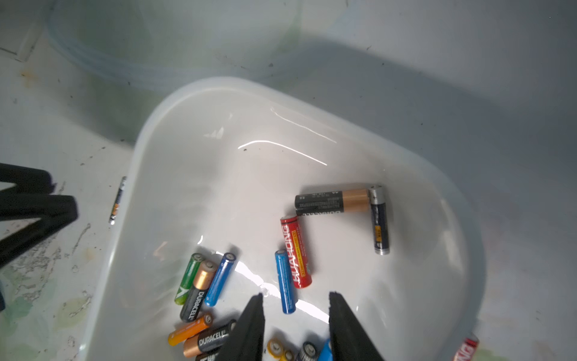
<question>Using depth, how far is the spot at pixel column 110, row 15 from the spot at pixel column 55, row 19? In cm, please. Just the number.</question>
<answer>6.0</answer>
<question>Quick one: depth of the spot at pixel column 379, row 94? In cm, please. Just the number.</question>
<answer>14.0</answer>
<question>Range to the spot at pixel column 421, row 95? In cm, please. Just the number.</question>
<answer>13.5</answer>
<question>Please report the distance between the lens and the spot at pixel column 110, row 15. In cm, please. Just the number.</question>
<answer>18.1</answer>
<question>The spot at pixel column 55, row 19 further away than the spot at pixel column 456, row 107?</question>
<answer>yes</answer>
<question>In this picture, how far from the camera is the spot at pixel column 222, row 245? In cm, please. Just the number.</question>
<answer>17.2</answer>
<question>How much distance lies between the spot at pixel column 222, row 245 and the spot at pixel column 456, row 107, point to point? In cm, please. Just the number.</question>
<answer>19.4</answer>
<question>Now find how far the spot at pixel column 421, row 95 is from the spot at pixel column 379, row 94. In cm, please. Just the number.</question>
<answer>2.7</answer>
